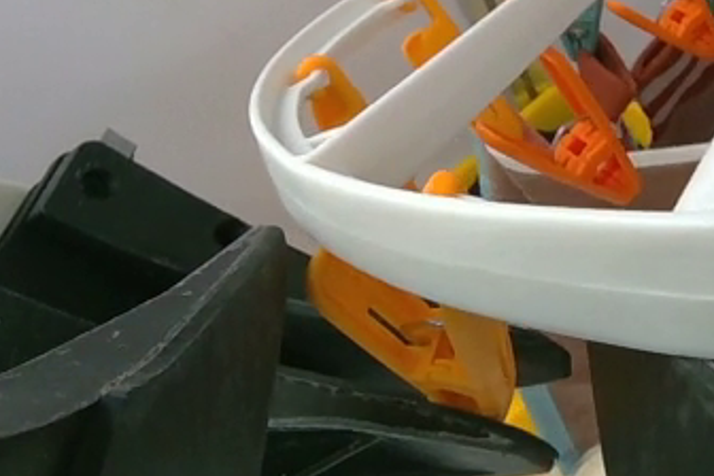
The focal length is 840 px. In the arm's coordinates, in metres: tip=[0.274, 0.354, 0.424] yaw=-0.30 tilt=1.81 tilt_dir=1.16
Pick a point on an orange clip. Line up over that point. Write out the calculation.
Orange clip: pixel (589, 158)
Spot straight below the gripper: (510, 366)
Error right in the image ≈ 0.023 m
Error up in the image ≈ 0.079 m
Image right, in the arm's axes = (cos(yaw), sin(yaw)) = (cos(-0.30), sin(-0.30)) = (0.955, -0.296)
Image up, in the arm's axes = (-sin(yaw), cos(yaw)) = (0.296, 0.955)
Move = error right × image right + error up × image up = 0.023 × (0.955, -0.296) + 0.079 × (0.296, 0.955) = (0.045, 0.069) m
Goal = tip + move = (0.274, 0.354) + (0.045, 0.069) = (0.319, 0.423) m
Distance to move = √(0.045² + 0.069²) = 0.082 m
Already lined up (within 0.02 m)? 0.082 ≥ 0.02, so no
